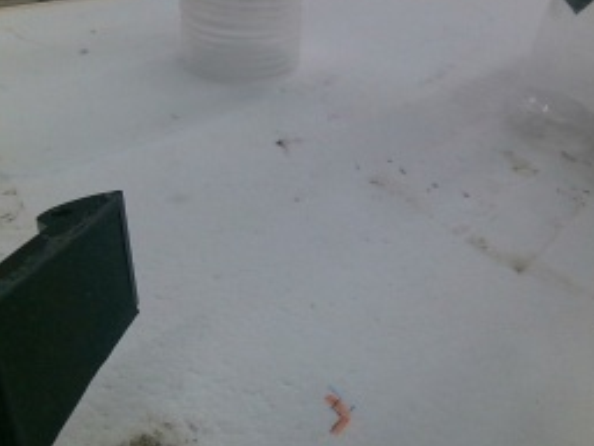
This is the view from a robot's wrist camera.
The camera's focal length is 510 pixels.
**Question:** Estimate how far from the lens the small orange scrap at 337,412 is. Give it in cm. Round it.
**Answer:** 14 centimeters.

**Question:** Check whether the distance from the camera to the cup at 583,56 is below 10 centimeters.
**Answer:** Nope.

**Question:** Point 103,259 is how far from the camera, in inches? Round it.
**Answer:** 3 inches.

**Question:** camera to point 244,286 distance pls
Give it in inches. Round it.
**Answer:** 7 inches.

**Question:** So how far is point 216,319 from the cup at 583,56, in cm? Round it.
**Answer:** 23 centimeters.

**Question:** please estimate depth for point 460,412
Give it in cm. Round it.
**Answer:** 14 centimeters.

